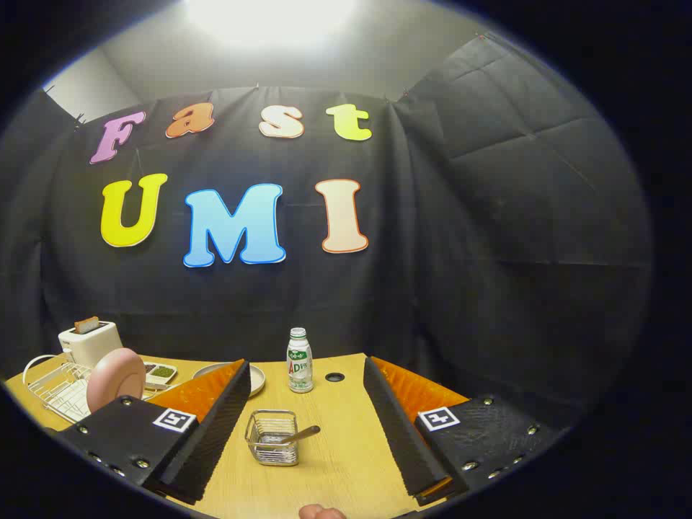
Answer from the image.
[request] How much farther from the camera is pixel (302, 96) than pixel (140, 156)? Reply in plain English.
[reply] The camera's distance to pixel (302, 96) is greater than its distance to pixel (140, 156) by 23.7 centimeters.
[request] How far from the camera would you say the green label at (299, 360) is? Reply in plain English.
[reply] The depth of the green label at (299, 360) is 46.1 centimeters.
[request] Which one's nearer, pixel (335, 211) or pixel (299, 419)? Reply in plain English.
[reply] Between pixel (299, 419) and pixel (335, 211), the nearer to the camera turns out to be pixel (299, 419).
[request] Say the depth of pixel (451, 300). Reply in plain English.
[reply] The distance between the lens and pixel (451, 300) is 71.4 centimeters.
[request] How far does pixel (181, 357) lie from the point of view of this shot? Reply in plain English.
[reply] Pixel (181, 357) is at a depth of 57.9 centimeters.
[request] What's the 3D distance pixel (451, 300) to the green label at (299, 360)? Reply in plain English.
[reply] The distance of pixel (451, 300) from the green label at (299, 360) is about 52.4 centimeters.
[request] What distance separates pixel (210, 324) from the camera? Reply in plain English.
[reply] Pixel (210, 324) has a depth from the camera of 62.9 centimeters.
